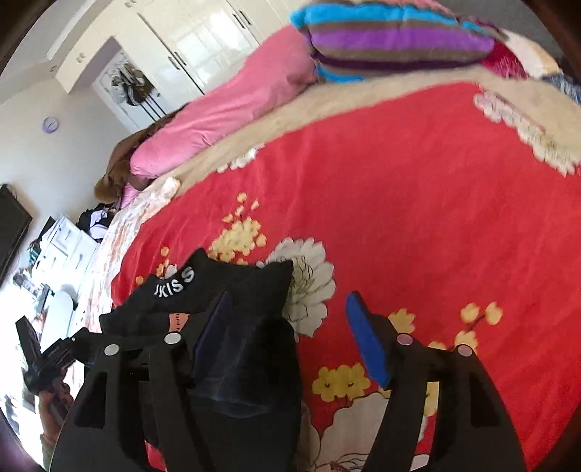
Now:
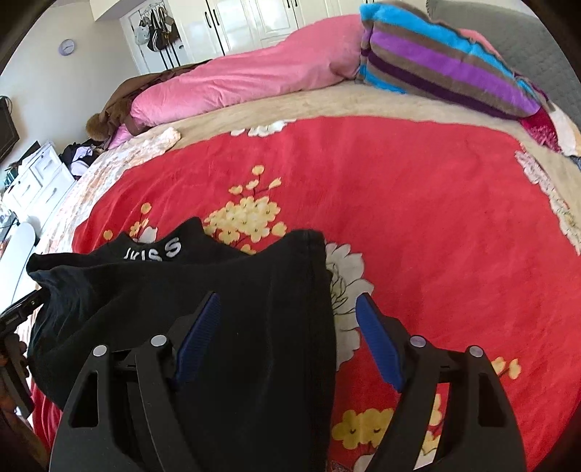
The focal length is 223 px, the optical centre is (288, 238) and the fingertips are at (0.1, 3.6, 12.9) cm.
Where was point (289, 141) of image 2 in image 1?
[261, 164]
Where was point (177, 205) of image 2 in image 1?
[187, 243]
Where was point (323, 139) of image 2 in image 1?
[287, 154]
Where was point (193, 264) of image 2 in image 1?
[204, 282]
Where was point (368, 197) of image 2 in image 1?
[326, 193]
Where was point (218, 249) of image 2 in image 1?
[219, 266]
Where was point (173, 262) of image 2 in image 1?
[191, 287]
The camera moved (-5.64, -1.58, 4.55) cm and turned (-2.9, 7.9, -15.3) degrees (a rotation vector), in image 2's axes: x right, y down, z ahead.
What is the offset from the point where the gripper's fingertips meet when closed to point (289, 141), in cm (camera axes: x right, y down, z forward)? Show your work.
Match in image 1: (261, 164)
Lens distortion: small
With the camera's turn undone = (261, 164) rotated by (2.9, -7.9, 15.3) degrees = (252, 141)
Disparity in x = 252 - 289 = -37 px
Pixels from centre = 252 - 288 = -36 px
Depth = (focal length · move right - pixels from centre · move ahead) / disparity = (223 · (-5.64) - (-36) · 4.55) / (-37) = (-1257.72 - (-163.8)) / (-37) = -1093.92 / (-37) = 29.6 cm
Right of the camera ≈ 0.2 cm
Down from the camera ≈ -13.9 cm
Offset = (right, down, depth) - fingertips = (0.2, -13.9, 29.6) - (0.1, 3.6, 12.9) = (0.1, -17.5, 16.7) cm
Would closing now pinch that exact spot? no
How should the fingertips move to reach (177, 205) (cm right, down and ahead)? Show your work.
Match in image 1: (187, 243)
Lens distortion: too large to triangulate
Depth by eye ≈ 27.1 cm
Right of the camera ≈ -14.9 cm
Down from the camera ≈ -4.5 cm
Offset = (right, down, depth) - fingertips = (-14.9, -4.5, 27.1) - (0.1, 3.6, 12.9) = (-15.0, -8.1, 14.2) cm
Would closing now pinch that exact spot? no
